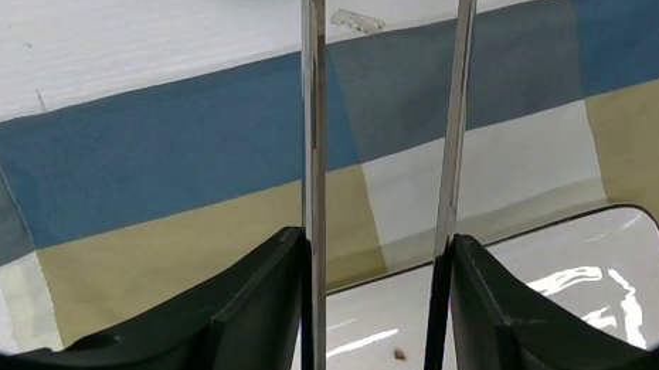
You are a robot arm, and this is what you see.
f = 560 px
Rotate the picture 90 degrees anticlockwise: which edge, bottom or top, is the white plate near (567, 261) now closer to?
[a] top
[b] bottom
[a] top
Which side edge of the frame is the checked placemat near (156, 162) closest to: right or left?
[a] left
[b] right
[a] left
